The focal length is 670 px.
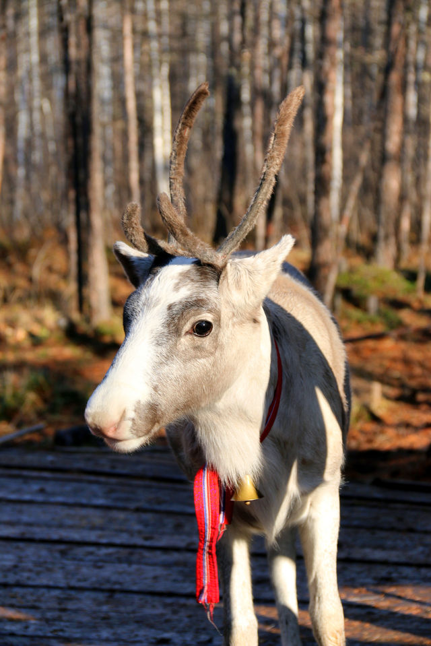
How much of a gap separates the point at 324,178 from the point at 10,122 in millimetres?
16521

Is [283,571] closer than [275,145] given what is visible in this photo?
No

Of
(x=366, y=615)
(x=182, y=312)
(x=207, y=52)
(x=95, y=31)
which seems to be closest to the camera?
(x=182, y=312)

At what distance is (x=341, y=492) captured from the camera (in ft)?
17.0

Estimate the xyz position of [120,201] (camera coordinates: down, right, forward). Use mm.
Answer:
(-4252, -3319, 23359)

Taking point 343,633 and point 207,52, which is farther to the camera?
point 207,52

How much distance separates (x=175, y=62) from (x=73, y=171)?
53.1ft

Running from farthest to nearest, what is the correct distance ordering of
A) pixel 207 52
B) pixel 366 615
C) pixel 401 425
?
1. pixel 207 52
2. pixel 401 425
3. pixel 366 615

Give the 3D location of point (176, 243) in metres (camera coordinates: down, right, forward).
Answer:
(-0.31, -0.16, 2.63)

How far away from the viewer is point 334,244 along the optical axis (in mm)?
13898

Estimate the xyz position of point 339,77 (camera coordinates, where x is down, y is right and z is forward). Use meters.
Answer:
(-6.59, 3.31, 17.86)

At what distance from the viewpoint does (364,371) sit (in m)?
9.37

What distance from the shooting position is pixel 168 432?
3307mm

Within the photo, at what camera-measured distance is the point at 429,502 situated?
4.96m

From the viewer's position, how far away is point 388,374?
932 centimetres

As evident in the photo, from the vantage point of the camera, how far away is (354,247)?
1584cm

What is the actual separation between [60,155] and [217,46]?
6709 millimetres

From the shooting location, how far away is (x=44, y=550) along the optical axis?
4094mm

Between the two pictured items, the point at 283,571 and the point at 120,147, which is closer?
the point at 283,571

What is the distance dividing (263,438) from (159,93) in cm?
1944

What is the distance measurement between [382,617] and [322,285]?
7969mm

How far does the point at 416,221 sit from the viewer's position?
1838cm

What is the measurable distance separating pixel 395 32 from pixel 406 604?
13745 mm
